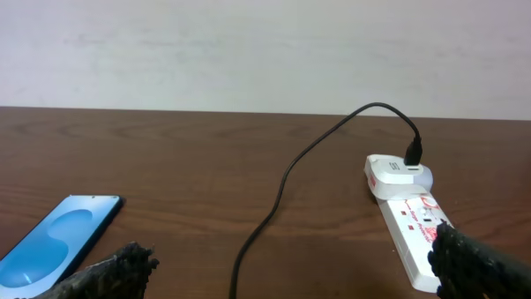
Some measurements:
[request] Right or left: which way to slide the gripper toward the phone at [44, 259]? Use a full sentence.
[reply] From the hand's current position, the phone at [44, 259] is to the left.
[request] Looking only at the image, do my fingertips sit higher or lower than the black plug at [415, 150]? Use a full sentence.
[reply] In the image, the fingertips appear lower than the black plug at [415, 150].
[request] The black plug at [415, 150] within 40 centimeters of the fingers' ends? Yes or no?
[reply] Yes.
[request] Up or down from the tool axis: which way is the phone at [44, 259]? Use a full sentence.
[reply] In gripper coordinates, the vertical direction toward the phone at [44, 259] is down.
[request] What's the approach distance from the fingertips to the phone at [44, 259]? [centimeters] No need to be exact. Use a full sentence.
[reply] The approach-axis offset between the TCP and the phone at [44, 259] is 14 centimeters.
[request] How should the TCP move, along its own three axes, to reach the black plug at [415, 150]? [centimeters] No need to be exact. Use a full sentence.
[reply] Measured from the fingertips in the tool frame, the black plug at [415, 150] lies 16 centimeters to the right, 6 centimeters down and 24 centimeters forward.
